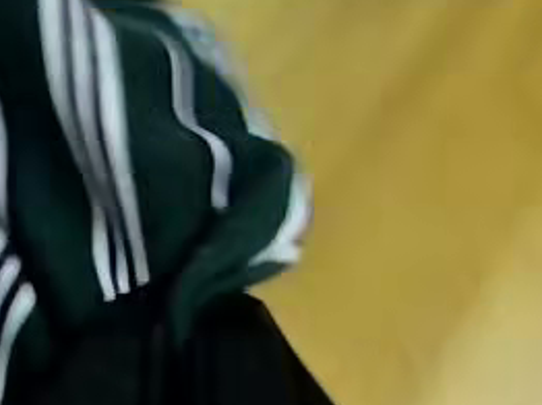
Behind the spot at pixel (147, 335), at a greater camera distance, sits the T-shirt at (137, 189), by 23 mm.
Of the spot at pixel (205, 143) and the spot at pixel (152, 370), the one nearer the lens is the spot at pixel (152, 370).
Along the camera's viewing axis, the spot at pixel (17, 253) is 88 mm out.
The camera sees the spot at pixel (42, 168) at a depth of 92 mm.
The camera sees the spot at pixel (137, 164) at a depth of 94 mm.
